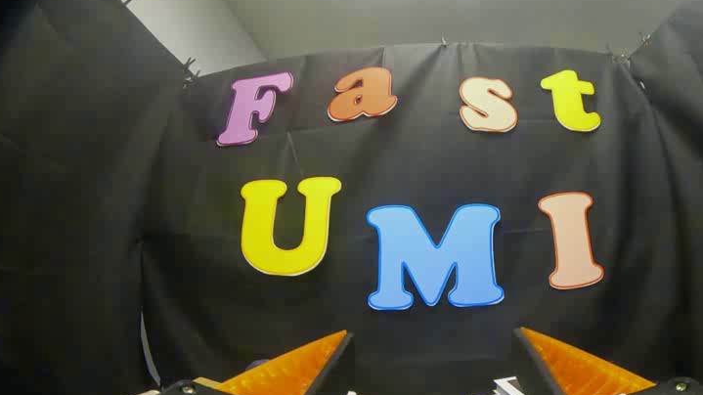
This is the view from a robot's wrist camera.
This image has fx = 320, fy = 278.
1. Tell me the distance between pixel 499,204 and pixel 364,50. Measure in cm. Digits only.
83.2
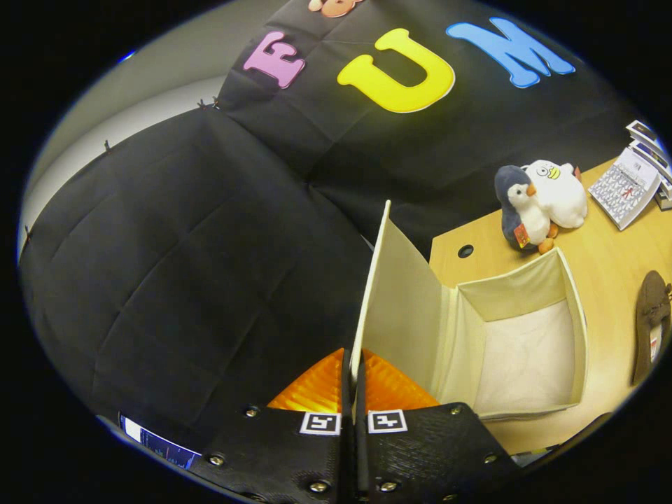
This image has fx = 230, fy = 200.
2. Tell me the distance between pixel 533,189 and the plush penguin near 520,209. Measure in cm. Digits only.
6.4
